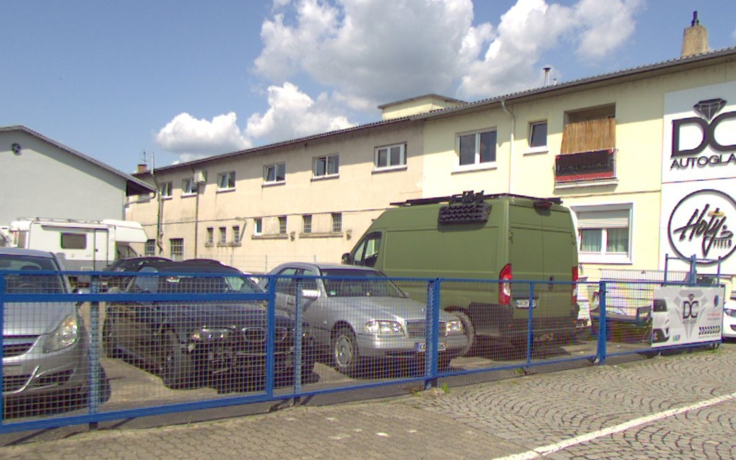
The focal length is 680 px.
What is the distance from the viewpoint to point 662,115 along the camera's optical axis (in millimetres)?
20511

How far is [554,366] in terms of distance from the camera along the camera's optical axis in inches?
396

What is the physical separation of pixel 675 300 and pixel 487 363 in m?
4.24

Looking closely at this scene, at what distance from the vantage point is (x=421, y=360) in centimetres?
765

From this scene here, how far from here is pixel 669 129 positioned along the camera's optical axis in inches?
797

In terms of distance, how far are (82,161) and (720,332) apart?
29.4 meters

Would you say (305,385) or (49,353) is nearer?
(49,353)

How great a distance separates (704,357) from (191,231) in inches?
1304

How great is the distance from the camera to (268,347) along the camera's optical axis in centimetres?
701

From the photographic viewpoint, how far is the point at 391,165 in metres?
28.8

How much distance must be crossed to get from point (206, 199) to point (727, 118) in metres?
28.2

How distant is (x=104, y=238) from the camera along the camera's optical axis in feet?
88.3

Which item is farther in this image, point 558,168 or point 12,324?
point 558,168

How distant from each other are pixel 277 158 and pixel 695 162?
20.5 meters

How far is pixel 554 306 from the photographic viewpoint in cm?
1122

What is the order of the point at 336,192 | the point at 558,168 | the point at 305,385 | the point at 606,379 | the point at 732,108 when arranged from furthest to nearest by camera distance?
the point at 336,192
the point at 558,168
the point at 732,108
the point at 606,379
the point at 305,385

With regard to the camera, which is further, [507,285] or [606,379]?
[507,285]

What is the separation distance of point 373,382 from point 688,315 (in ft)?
23.8

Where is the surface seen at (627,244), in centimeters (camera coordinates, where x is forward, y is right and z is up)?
(2157, 803, -44)

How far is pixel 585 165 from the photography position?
21.9 m

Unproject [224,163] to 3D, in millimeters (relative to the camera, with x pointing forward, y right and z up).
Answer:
(38452, -8159, 3611)

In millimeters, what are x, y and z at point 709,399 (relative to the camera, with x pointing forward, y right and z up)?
(7979, 3949, -1892)

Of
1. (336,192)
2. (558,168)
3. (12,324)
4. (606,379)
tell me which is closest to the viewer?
(12,324)
